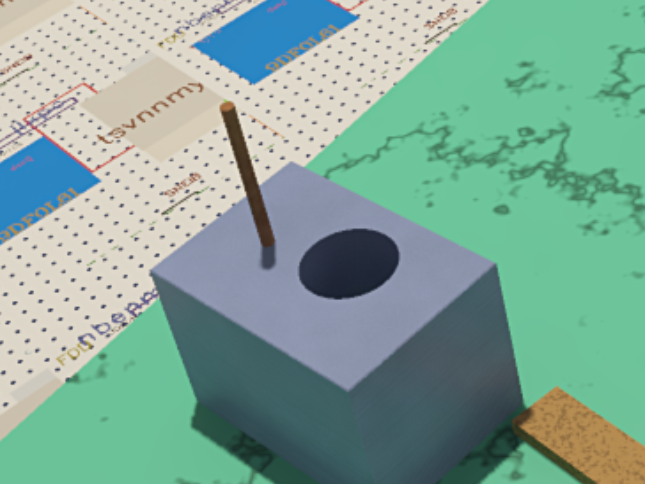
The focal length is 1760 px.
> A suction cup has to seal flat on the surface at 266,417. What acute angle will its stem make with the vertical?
90 deg
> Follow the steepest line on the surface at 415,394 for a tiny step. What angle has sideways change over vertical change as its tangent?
0 deg
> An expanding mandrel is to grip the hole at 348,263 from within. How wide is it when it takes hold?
4 centimetres
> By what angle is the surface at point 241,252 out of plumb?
90 deg
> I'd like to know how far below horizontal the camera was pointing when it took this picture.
40 deg
